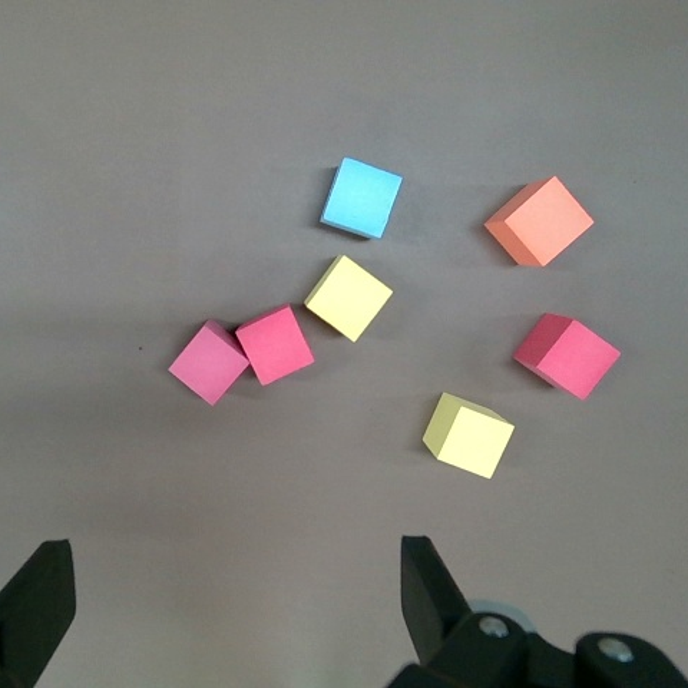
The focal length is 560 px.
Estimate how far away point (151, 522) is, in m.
0.649
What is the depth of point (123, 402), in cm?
62.6
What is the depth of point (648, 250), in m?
0.589
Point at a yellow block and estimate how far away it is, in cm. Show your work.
Pixel: (349, 297)
Edge pixels: (321, 278), (373, 316)
Size in the image = sqrt((373 - 321)^2 + (316 - 278)^2) = 64 px
Actual size: about 6.4 cm
Depth = focal length * actual size / size in the image = 560 * 6.4 / 64 = 56.0 cm
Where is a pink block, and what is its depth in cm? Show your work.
Pixel: (562, 350)
Edge pixels: (533, 330), (601, 379)
Size in the image = sqrt((601 - 533)^2 + (379 - 330)^2) = 84 px
Actual size: about 8.3 cm
Depth = focal length * actual size / size in the image = 560 * 8.3 / 84 = 55.3 cm
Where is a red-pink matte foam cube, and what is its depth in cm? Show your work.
Pixel: (273, 340)
Edge pixels: (261, 315), (289, 374)
Size in the image = sqrt((289 - 261)^2 + (374 - 315)^2) = 65 px
Actual size: about 6.4 cm
Depth = focal length * actual size / size in the image = 560 * 6.4 / 65 = 55.1 cm
